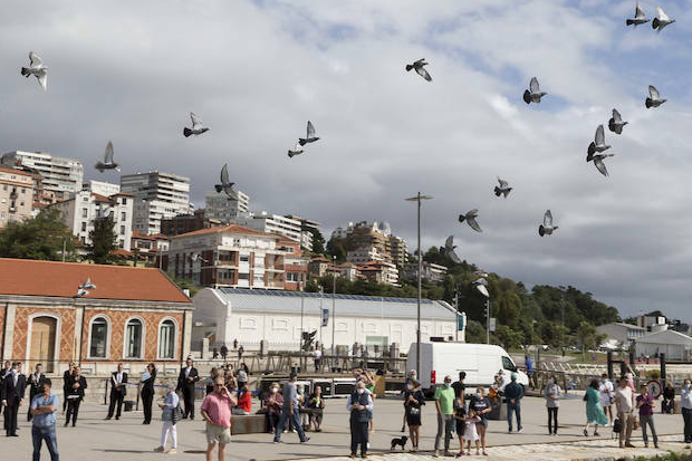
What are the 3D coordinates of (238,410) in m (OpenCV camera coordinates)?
(-2.64, 4.36, 22.43)

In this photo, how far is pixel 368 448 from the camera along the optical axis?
66.5ft

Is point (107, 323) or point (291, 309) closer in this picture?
point (107, 323)

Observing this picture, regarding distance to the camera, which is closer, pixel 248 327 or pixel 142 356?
pixel 142 356

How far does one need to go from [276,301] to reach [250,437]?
173 feet

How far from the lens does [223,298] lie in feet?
236

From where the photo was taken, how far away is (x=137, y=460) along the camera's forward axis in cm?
1724

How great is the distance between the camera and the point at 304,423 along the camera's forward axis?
76.9ft

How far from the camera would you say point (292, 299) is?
245ft

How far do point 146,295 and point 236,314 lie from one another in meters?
21.7

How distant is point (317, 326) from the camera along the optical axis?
74.3 m

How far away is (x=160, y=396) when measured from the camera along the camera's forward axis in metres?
34.8

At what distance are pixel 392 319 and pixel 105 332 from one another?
32865 millimetres

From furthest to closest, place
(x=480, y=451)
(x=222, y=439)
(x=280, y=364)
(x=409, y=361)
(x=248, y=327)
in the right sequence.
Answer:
(x=248, y=327), (x=280, y=364), (x=409, y=361), (x=480, y=451), (x=222, y=439)

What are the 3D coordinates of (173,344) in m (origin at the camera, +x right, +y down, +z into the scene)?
(-9.69, 6.35, 51.22)

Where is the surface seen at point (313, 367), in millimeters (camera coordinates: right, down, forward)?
(-1956, 7958, 53520)

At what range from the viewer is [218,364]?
5326cm

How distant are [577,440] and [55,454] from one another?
13.4 meters

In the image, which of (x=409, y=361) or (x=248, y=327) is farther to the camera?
(x=248, y=327)

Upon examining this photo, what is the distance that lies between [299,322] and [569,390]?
32.0 meters

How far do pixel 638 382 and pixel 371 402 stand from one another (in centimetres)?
4459

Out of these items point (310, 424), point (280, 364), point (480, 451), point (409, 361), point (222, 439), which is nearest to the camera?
point (222, 439)

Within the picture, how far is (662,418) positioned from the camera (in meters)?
30.7
